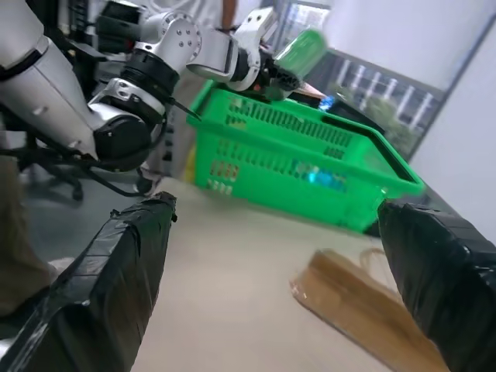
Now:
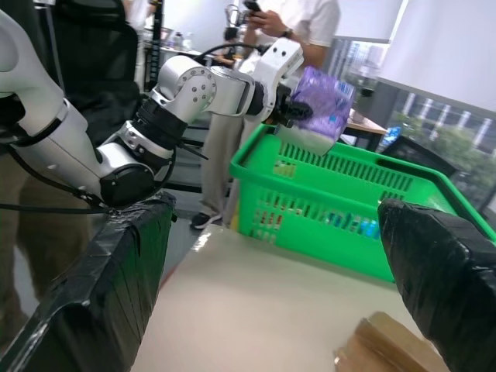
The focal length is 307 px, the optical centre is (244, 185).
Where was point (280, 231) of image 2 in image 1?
[236, 182]
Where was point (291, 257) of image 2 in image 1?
[246, 207]
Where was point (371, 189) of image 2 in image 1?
[316, 144]
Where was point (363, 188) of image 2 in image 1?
[309, 143]
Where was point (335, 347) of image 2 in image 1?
[292, 279]
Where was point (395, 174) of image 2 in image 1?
[337, 131]
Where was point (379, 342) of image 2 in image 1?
[329, 270]
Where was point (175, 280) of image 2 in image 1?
hidden
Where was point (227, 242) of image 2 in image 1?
[185, 195]
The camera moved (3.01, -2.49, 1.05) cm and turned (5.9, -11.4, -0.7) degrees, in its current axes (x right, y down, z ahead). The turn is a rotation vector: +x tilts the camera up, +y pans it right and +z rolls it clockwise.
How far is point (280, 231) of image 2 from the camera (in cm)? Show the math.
Same point in image 1: (236, 182)
Lens distortion: small
With the camera's turn undone = (236, 182) rotated by (-5.9, 11.4, 0.7) degrees = (298, 214)
Disparity in x = 298 − 280 = 18 px
Pixels from centre = 298 − 244 = 54 px
Depth = (focal length × move right − pixels from centre × move ahead) ÷ disparity = (307 × 3.01 − 54 × 1.05) ÷ 18 = (924.07 − 56.7) ÷ 18 = 867.37 ÷ 18 = 48.2 cm
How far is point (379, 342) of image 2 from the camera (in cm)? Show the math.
Same point in image 1: (329, 270)
Lens distortion: small
With the camera's turn undone = (329, 270) rotated by (-5.9, 11.4, 0.7) degrees = (403, 315)
Disparity in y = 315 − 342 = -27 px
Pixels from centre = 315 − 185 = 130 px
Depth = (focal length × move down − pixels from centre × move ahead) ÷ disparity = (307 × (-2.49) − 130 × 1.05) ÷ (-27) = (-764.43 − 136.5) ÷ (-27) = -900.93 ÷ (-27) = 33.4 cm
